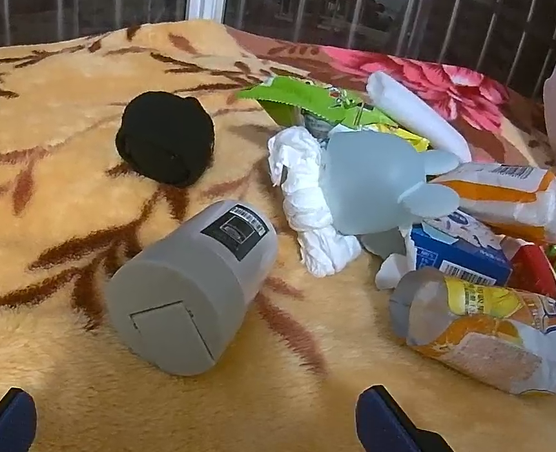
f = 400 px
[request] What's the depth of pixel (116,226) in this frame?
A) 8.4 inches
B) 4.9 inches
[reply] A
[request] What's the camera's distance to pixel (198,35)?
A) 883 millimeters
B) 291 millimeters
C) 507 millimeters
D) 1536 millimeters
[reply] C
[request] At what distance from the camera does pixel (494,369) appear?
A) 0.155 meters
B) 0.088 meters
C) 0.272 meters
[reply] A
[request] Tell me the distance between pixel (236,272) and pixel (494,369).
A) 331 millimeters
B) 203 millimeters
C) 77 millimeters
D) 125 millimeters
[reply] D
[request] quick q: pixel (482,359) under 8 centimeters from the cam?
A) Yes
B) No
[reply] B
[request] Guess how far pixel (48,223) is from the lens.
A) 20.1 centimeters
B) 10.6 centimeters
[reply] A
